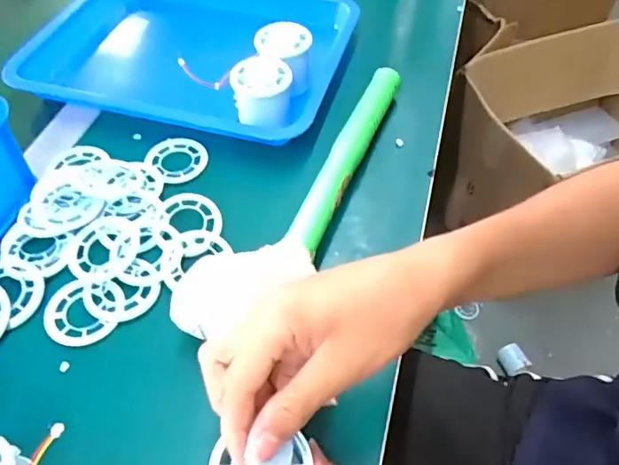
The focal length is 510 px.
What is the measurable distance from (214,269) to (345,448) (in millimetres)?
149

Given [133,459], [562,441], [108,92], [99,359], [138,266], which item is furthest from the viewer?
[108,92]

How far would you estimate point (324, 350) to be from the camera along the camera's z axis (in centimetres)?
25.9

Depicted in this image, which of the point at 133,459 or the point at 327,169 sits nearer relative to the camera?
the point at 133,459

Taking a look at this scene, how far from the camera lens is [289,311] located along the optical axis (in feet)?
0.84

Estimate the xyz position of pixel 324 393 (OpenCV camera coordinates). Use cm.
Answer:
(0.7, 8.1, 25.9)

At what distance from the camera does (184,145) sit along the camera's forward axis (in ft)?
1.64

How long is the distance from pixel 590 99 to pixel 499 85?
0.25 meters

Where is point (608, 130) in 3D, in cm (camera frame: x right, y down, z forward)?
(72.7, -24.9, 125.0)

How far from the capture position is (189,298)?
35.6 cm

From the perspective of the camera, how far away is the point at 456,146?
3.474 feet

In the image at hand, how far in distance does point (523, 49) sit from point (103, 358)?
108.0 cm

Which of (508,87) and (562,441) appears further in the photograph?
(508,87)

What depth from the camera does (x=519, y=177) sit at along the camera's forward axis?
1.12 m

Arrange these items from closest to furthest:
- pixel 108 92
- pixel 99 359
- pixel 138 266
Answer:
pixel 99 359 → pixel 138 266 → pixel 108 92

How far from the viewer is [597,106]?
1.25m

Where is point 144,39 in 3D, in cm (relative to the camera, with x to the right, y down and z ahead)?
(-21.5, -25.2, 67.2)

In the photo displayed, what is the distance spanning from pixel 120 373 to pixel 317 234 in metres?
0.17

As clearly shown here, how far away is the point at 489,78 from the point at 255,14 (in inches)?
27.50

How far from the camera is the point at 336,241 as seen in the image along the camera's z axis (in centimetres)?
43.1

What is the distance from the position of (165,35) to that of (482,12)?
0.85m

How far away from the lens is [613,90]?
4.012 feet

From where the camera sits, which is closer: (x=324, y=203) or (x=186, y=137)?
(x=324, y=203)
